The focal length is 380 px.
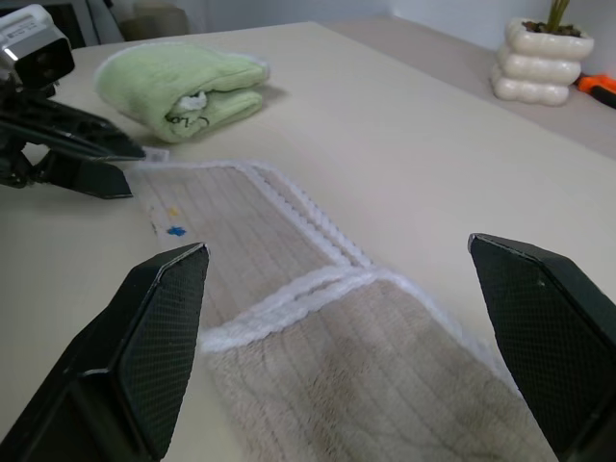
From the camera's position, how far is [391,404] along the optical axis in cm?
17.5

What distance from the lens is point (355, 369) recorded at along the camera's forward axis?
0.619 ft

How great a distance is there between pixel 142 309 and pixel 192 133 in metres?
0.319

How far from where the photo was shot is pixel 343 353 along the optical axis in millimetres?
195

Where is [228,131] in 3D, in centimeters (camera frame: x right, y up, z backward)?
(-7.4, 10.0, -38.1)

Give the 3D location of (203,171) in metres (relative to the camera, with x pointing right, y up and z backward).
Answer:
(-0.083, 0.050, -0.320)

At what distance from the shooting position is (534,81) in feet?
1.518

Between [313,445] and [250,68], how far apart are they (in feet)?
1.153

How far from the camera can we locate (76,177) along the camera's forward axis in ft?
0.902

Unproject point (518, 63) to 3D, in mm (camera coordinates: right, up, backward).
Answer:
(260, 204, -456)

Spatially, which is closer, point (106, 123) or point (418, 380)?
point (418, 380)

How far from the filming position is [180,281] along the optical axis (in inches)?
3.15

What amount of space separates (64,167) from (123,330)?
10.25 inches

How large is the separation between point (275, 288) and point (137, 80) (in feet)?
0.825

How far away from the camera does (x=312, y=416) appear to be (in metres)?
0.172

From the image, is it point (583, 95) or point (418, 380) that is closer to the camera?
point (418, 380)

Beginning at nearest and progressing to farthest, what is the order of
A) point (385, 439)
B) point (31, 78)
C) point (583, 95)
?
point (385, 439)
point (31, 78)
point (583, 95)

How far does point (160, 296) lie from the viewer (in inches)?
2.75

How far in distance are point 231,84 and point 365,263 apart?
0.242 metres

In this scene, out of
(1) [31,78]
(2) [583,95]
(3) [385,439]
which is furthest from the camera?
(2) [583,95]

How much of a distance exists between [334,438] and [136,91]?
328 mm

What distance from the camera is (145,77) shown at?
349 mm
